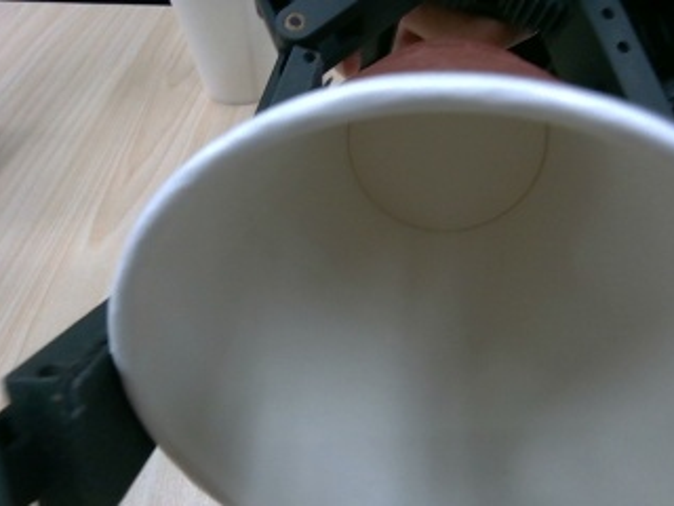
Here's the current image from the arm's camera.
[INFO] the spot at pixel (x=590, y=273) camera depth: 3 inches
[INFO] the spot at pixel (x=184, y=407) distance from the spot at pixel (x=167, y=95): 12 inches
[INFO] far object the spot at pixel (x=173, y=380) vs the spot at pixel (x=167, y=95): The spot at pixel (x=167, y=95)
